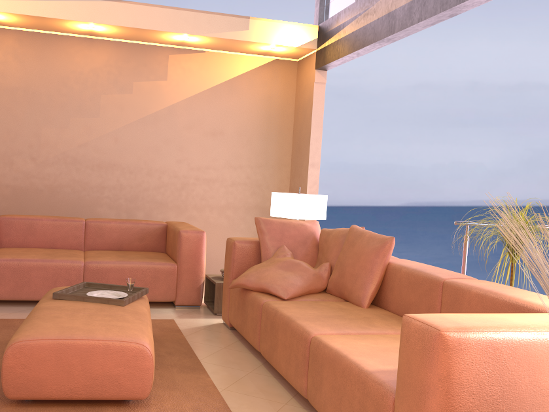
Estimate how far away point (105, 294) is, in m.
3.417
